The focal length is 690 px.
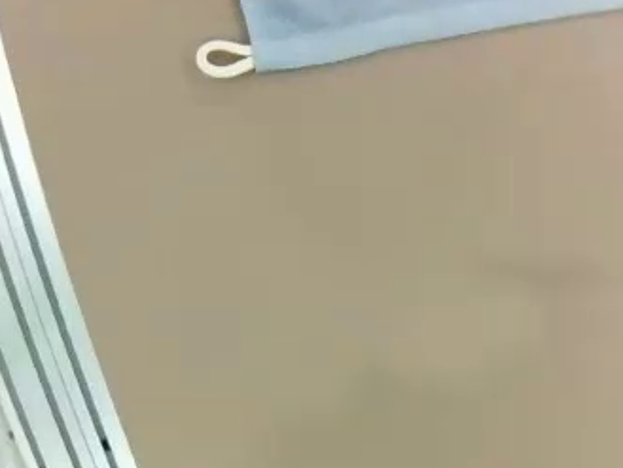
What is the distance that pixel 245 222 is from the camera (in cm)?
38.7

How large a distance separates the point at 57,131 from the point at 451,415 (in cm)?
29.3

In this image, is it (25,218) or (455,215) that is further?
(25,218)

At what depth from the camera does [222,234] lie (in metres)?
0.385

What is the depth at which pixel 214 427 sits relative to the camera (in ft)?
1.298

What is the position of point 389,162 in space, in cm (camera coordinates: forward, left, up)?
(39.4, -4.5, 4.2)

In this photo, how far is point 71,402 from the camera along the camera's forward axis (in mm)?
515

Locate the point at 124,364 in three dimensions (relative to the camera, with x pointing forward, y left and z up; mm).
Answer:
(385, 109, -75)

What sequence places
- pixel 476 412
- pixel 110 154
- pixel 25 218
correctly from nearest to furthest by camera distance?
pixel 110 154 → pixel 476 412 → pixel 25 218

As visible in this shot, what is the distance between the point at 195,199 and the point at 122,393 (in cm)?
12.2

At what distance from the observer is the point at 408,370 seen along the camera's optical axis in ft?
1.338

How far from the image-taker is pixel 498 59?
0.397 m

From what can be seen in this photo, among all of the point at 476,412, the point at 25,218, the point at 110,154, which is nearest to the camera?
the point at 110,154

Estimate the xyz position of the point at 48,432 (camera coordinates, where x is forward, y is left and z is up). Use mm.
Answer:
(514, 215, -159)

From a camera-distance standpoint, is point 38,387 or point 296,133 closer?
point 296,133

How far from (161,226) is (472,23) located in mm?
218

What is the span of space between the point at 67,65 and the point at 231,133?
0.102 metres

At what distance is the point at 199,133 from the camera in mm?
379

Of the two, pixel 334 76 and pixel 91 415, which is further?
pixel 91 415

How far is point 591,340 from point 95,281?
0.314m

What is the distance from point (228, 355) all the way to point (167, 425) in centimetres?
5.7

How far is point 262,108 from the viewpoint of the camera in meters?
0.382

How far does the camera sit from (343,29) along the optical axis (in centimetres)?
38.3
